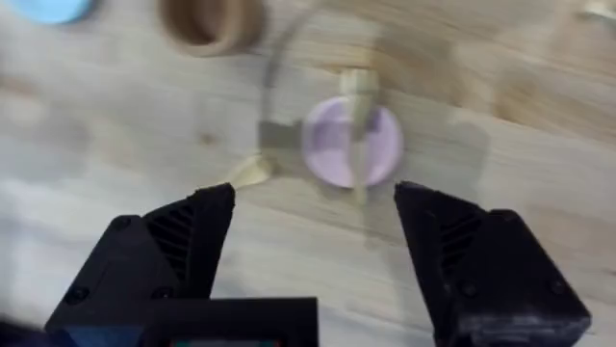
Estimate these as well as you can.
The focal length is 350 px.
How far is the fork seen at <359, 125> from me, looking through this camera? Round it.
0.29 metres.
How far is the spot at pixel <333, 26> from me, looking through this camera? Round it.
0.28 metres.
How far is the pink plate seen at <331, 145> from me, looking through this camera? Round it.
0.30 metres.
